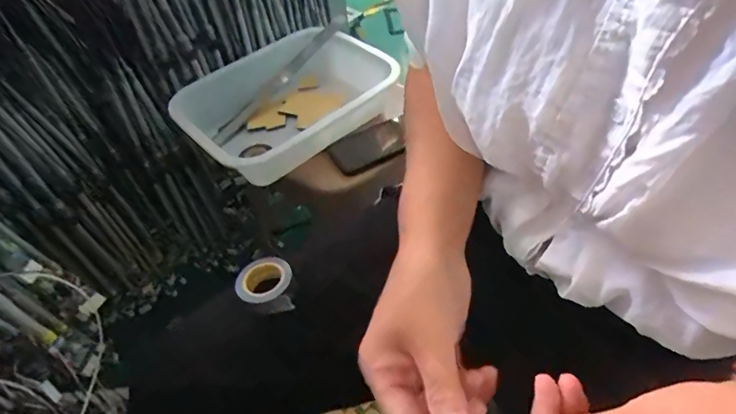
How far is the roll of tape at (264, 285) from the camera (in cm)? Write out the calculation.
Edge pixels: (234, 284), (290, 284)
Physical span: about 4.9 cm
Apparent span = 290 - 234 = 56 px
Focal length: about 460 px
Distance from the camera = focal length * physical span / apparent span = 460 * 4.9 / 56 = 40.2 cm
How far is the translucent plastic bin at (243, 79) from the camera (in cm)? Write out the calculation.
Edge pixels: (209, 155), (380, 50)
Physical span: about 33.1 cm
Apparent span = sqrt((380 - 209)^2 + (155 - 50)^2) = 201 px
Distance from the camera = focal length * physical span / apparent span = 460 * 33.1 / 201 = 75.8 cm
